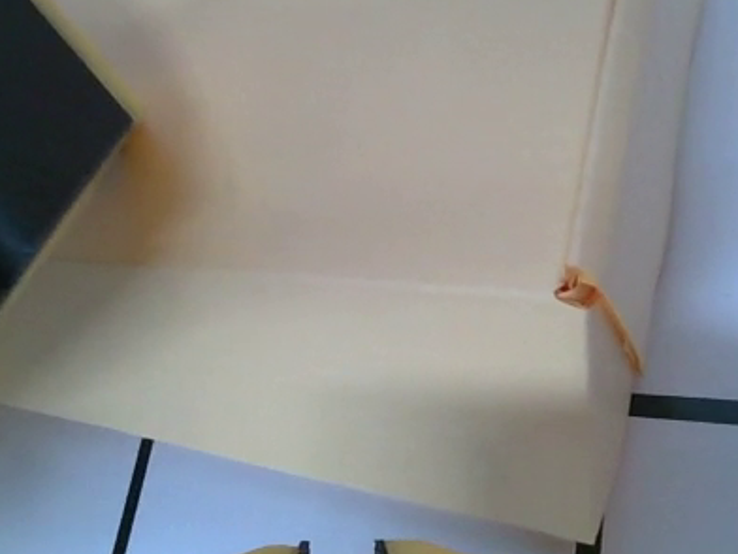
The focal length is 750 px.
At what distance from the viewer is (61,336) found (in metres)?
0.154

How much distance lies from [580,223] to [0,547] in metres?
0.160

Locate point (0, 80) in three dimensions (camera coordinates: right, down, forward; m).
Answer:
(-0.054, -0.029, 0.106)

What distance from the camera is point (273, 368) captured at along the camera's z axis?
127 millimetres

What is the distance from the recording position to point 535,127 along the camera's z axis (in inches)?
4.41

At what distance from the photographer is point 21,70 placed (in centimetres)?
11.0

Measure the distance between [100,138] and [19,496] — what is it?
0.112 metres

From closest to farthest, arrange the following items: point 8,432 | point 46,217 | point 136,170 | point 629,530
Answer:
point 46,217, point 629,530, point 136,170, point 8,432

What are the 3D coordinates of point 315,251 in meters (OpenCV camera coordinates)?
(-0.009, -0.004, 0.125)

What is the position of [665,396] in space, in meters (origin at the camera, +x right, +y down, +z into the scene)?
(0.049, 0.020, 0.125)

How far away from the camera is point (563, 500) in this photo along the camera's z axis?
11.2cm

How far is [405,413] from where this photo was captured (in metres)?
0.116

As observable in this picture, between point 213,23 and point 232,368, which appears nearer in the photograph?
point 232,368

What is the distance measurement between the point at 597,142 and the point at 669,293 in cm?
3.8

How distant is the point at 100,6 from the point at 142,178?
0.052m

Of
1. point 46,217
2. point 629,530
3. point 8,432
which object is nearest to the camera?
point 46,217

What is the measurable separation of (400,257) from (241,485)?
2.67 inches

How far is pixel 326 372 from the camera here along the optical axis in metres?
0.122

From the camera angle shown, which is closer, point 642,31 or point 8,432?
point 642,31

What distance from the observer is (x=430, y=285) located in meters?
0.113

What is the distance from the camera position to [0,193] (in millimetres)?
96

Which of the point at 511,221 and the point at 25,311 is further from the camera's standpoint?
the point at 25,311

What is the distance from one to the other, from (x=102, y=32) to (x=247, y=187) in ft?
0.216
